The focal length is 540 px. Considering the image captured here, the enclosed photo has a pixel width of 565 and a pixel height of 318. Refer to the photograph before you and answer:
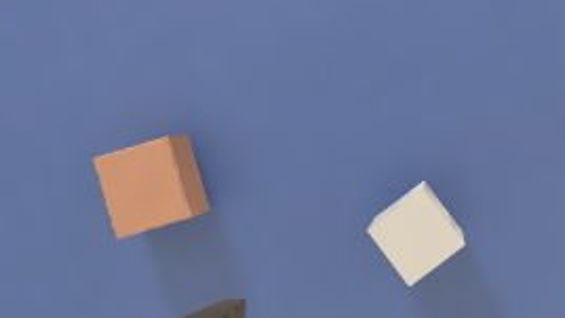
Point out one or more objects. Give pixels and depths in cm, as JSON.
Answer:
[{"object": "block", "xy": [150, 184], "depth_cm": 31.5}, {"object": "cube", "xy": [416, 234], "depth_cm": 26.9}]

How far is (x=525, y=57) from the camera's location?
11.05 inches

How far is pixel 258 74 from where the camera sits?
0.323m

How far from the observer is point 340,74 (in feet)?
1.018

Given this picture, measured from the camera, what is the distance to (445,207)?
299mm

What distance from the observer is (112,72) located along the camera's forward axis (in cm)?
34.6
